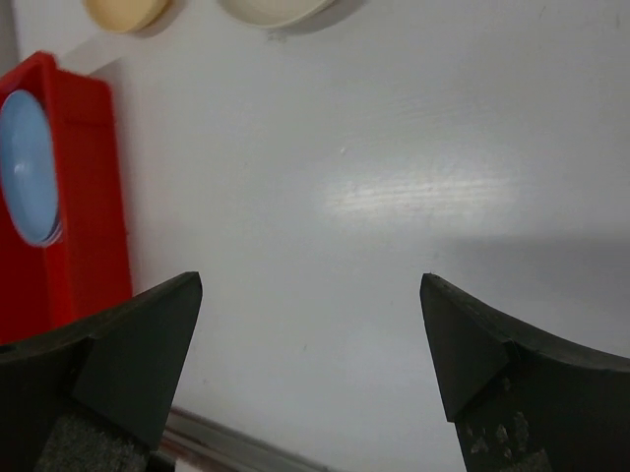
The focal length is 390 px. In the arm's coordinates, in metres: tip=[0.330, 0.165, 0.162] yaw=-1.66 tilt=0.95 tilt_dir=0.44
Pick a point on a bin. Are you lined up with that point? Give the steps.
Bin: pixel (89, 226)
Where the gripper would land, going straight down: (442, 244)
Offset right in the picture: about -0.392 m
Offset up in the picture: about 0.000 m
Picture right, in the arm's axes = (cos(yaw), sin(yaw)) = (cos(-1.66), sin(-1.66)) = (-0.089, -0.996)
Picture up, in the arm's axes = (-sin(yaw), cos(yaw)) = (0.996, -0.089)
Move = offset right * picture right + offset up * picture up = -0.392 * (-0.089, -0.996) + 0.000 * (0.996, -0.089) = (0.035, 0.390) m
New position = tip + move = (0.330, 0.165) + (0.035, 0.390) = (0.365, 0.555) m
Length of the move = sqrt(0.035^2 + 0.390^2) = 0.392 m
Lined up (within 0.02 m)? 0.392 >= 0.02, so no
